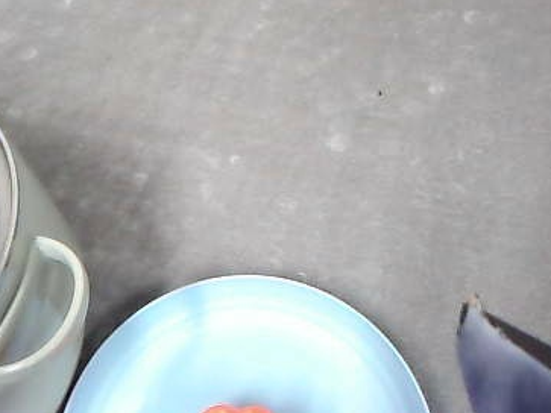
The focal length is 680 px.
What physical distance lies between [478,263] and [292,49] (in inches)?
8.94

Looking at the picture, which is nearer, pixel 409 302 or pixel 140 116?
pixel 409 302

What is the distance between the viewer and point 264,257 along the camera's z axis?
44.9cm

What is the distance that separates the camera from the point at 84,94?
53.7cm

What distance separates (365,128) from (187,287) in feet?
0.603

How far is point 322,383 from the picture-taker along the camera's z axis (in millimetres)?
400

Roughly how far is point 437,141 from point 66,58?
1.011 feet

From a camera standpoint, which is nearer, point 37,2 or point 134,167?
point 134,167

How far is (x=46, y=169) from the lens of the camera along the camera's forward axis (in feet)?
1.633

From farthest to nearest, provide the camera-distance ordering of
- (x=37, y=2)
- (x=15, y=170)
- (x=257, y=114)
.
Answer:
(x=37, y=2) → (x=257, y=114) → (x=15, y=170)

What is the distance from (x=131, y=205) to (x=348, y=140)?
6.39 inches

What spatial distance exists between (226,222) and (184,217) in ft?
0.098

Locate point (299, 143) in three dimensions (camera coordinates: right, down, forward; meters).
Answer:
(0.018, -0.046, 0.499)

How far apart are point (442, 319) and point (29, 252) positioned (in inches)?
9.57

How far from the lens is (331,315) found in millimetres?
405

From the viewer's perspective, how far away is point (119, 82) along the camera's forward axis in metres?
0.542

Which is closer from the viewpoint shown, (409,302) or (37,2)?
(409,302)

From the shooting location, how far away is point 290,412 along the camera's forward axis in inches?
15.47

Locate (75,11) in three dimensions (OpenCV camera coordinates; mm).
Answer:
(-177, -173, 592)

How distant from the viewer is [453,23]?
0.554m

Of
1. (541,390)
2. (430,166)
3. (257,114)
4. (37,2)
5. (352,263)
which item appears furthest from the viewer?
(37,2)

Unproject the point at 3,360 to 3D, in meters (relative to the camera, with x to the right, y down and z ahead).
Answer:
(-0.121, 0.069, 0.299)

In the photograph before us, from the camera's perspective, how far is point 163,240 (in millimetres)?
459
